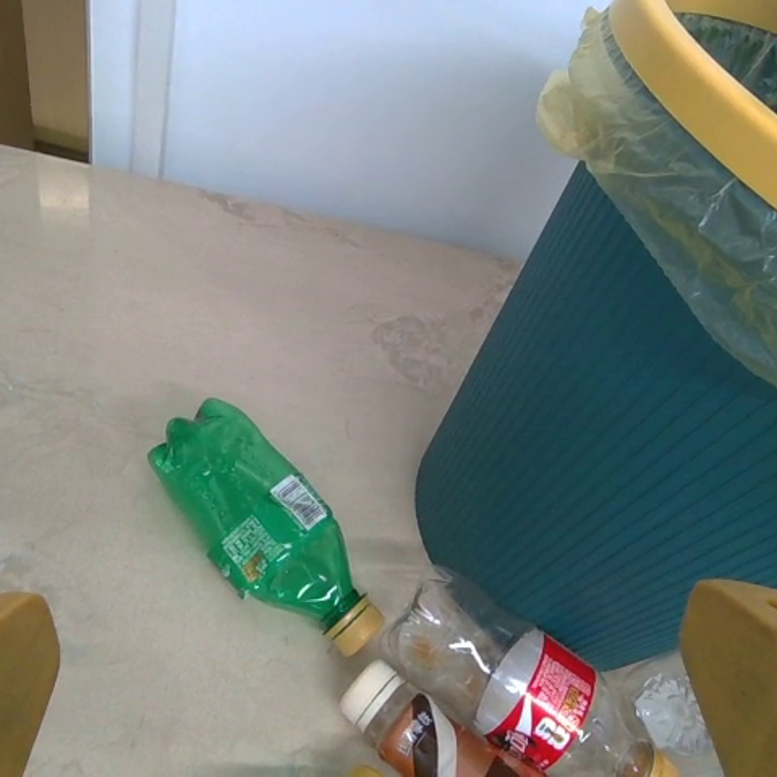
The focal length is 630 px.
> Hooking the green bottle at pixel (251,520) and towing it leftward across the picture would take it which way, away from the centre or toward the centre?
away from the centre
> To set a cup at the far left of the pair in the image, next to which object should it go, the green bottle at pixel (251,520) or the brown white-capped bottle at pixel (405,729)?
the green bottle
